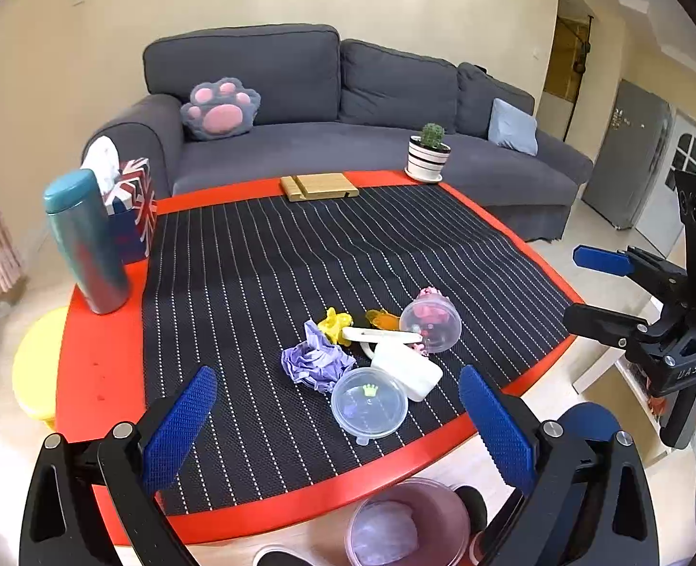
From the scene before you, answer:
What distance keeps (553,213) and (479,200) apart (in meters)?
0.764

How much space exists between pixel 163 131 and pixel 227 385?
0.645 meters

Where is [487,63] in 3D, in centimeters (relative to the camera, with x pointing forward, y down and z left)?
(138.5, -144.8, -93.4)

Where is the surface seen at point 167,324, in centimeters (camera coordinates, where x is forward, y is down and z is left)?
(26.2, 4.3, 18.6)

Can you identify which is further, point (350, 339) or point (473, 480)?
point (473, 480)

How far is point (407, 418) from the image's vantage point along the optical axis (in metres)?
0.230

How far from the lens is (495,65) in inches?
55.72

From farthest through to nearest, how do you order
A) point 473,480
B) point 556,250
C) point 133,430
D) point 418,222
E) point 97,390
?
point 556,250, point 473,480, point 418,222, point 97,390, point 133,430

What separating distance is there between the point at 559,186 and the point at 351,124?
1.127 meters

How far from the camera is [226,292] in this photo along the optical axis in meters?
0.300

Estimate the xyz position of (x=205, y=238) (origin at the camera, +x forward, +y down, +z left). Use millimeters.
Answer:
(376, -62, 199)

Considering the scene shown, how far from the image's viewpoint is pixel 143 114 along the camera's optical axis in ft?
1.620

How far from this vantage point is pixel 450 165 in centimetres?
89.4

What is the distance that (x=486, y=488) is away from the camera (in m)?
0.550

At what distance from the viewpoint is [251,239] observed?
385 mm

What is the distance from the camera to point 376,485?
0.605 ft

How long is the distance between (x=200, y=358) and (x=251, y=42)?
3.587 ft

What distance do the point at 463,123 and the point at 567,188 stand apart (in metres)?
0.697

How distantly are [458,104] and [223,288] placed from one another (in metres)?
1.515

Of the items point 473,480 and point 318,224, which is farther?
point 473,480

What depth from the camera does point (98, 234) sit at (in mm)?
215

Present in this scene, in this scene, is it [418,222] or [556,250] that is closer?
[418,222]

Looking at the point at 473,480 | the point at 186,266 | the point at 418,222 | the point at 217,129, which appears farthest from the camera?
the point at 217,129
